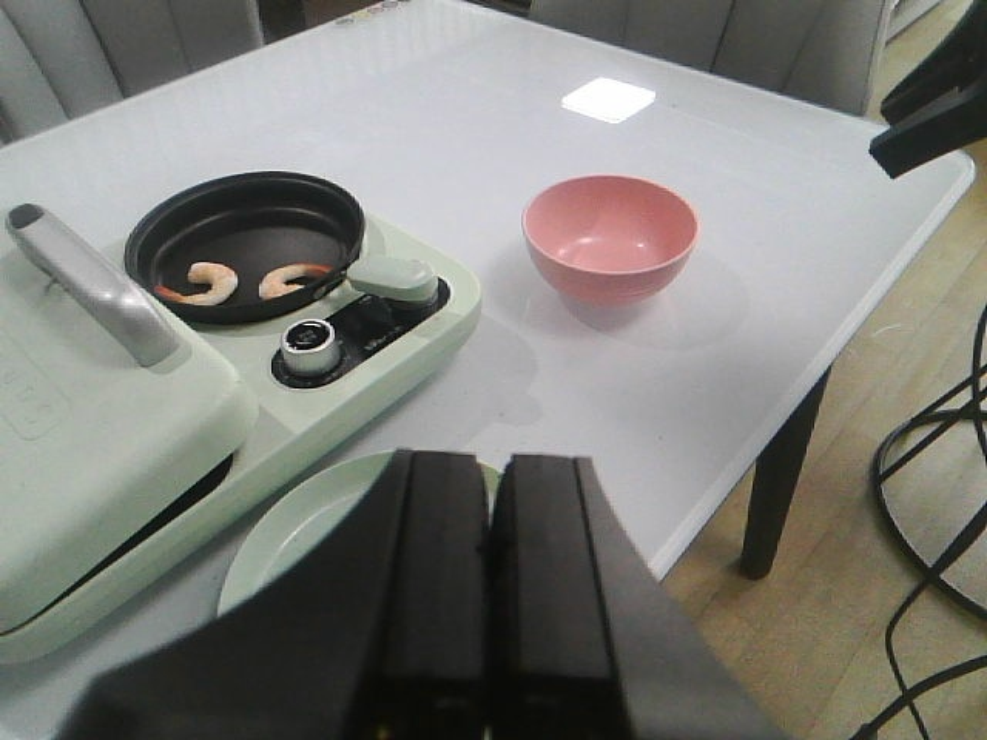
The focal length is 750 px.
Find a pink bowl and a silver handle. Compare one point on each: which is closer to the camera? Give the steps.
Pink bowl: at (611, 238), depth ≈ 63.2 cm
Silver handle: at (94, 281), depth ≈ 38.5 cm
Depths: 38.5 < 63.2
Answer: silver handle
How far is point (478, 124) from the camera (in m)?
0.825
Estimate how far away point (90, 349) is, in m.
0.405
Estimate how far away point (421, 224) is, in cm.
68.7
